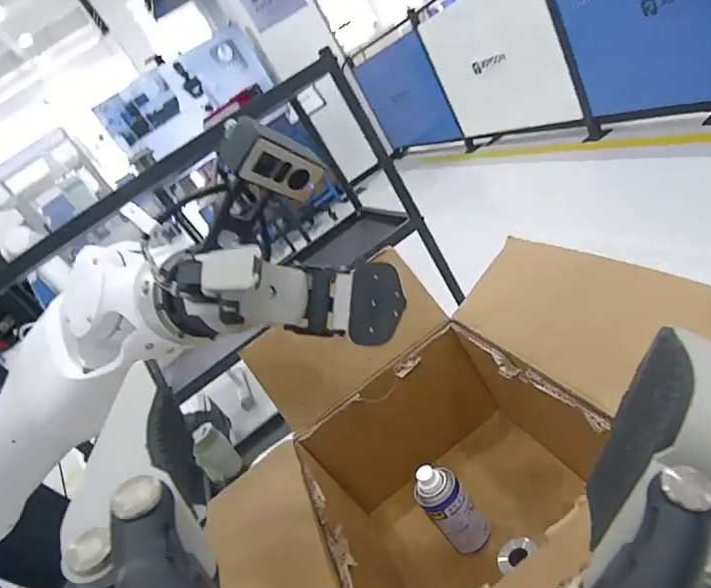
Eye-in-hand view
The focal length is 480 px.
Q: For this image, determine the depth of the point at <588, 315>.
A: Roughly 39.3 cm
Q: For this image, determine the depth of the point at <676, 495>.
A: Roughly 6.4 cm
Q: Along the viewing direction, how far away is the point at <678, 150>?
A: Roughly 224.5 cm
Q: Give me the range from the camera to the point at <134, 349>.
A: Roughly 40.5 cm
Q: The point at <676, 495> is how far from the point at <588, 315>?
A: Roughly 36.1 cm
Q: What is the depth value of the point at <630, 176>?
A: Roughly 226.4 cm
